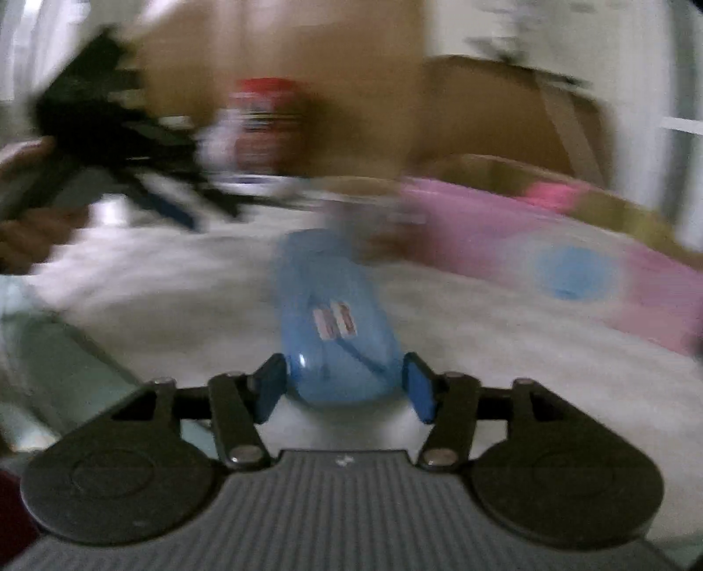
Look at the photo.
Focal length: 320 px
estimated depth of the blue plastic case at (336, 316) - 141 mm
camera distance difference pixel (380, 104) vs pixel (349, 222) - 284 mm
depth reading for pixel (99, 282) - 214 mm
